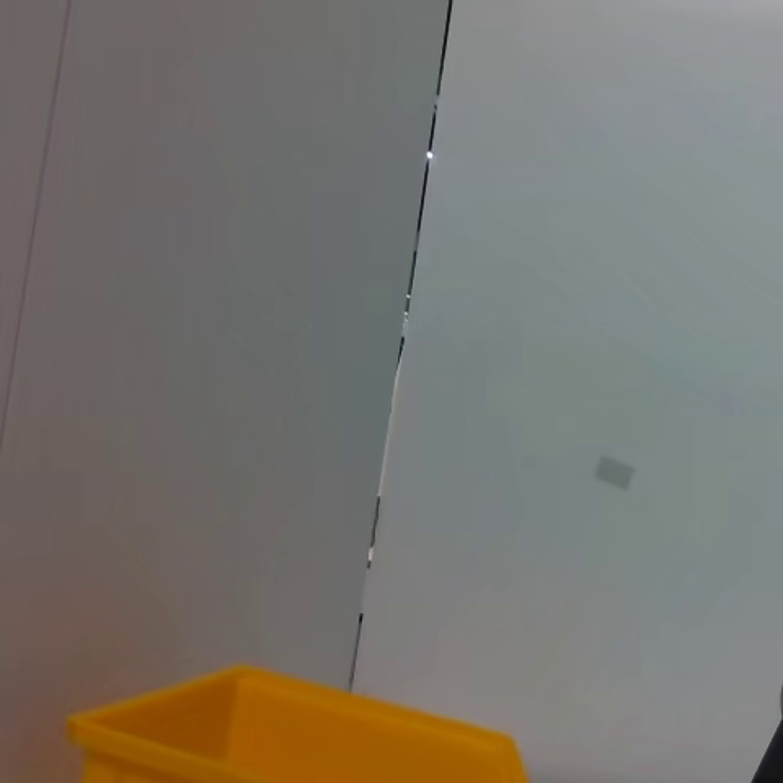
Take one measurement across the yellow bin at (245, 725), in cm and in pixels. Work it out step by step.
Real span ≈ 20.2 cm
Opposite edges: (70, 725), (467, 725)
Apparent span = 467 − 70 = 397 px
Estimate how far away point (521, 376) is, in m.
0.829
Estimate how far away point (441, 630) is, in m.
0.835
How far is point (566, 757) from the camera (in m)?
0.813
